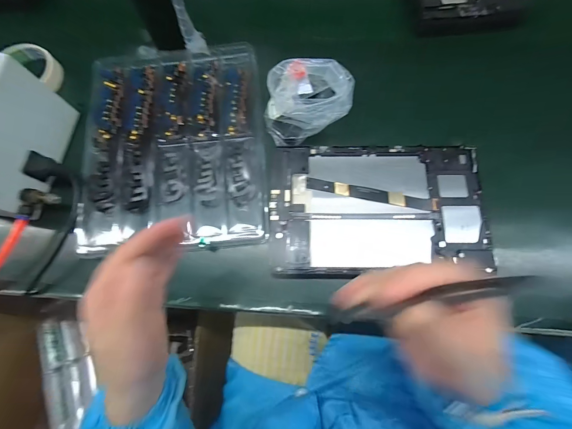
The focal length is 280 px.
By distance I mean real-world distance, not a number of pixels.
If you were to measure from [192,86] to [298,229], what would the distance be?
0.25m

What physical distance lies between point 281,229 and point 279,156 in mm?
91

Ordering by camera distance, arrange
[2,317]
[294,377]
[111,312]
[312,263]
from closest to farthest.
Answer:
[111,312]
[312,263]
[294,377]
[2,317]

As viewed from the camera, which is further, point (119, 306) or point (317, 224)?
point (317, 224)

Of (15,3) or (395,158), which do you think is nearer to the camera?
(395,158)

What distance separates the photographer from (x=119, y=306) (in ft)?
0.60

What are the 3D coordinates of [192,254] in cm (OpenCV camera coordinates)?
(-12.7, 5.4, 37.9)

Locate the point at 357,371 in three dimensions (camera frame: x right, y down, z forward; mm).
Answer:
(100, 219, 391)

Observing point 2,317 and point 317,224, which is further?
point 2,317

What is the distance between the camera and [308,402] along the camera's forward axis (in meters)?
0.34

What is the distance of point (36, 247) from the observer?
13.77 inches

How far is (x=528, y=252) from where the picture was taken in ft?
1.09

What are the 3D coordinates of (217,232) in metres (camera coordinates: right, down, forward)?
(-0.078, 0.020, 0.324)

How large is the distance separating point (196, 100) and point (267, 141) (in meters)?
0.12

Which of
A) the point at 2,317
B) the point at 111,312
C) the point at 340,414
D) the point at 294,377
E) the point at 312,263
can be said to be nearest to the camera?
the point at 111,312

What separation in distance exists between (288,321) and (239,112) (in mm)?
304

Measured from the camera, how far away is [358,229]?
0.32 metres

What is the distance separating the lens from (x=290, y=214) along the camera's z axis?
1.044 ft

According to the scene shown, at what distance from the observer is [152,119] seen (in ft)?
1.22

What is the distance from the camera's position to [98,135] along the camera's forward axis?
0.36 metres

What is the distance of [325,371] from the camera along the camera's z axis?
39.9 centimetres

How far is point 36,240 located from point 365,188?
407 millimetres

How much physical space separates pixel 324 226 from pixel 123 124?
0.29 m
